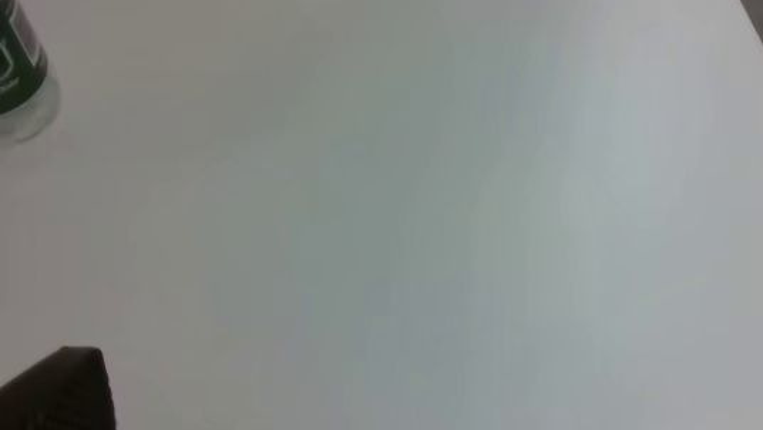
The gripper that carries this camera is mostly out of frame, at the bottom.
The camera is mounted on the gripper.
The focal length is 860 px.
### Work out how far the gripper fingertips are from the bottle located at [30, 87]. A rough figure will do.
0.36 metres

